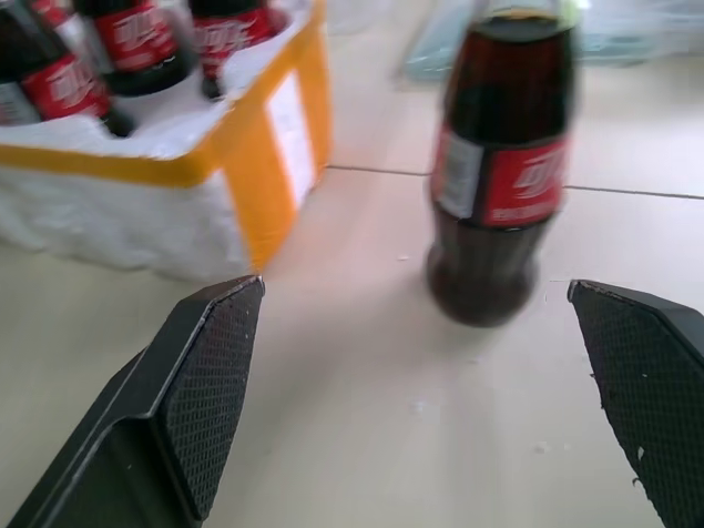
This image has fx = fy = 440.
Input: How far does the camera sit from point (x=88, y=156)?
A: 173 millimeters B: 357 millimeters
Output: A
Input: Depth-wise, which is further back, point (x=606, y=356) or point (x=146, y=89)?
A: point (x=146, y=89) B: point (x=606, y=356)
Output: A
Input: Need depth of point (x=218, y=231) from the camera.
A: 210 millimeters B: 105 millimeters C: 417 millimeters D: 831 millimeters
Output: A
Input: Say how far point (x=305, y=51) is from point (x=442, y=337).
A: 93 millimeters B: 50 millimeters C: 174 millimeters
Output: C
Input: Which is closer: point (x=442, y=337), point (x=559, y=184)?
A: point (x=442, y=337) B: point (x=559, y=184)
Output: B
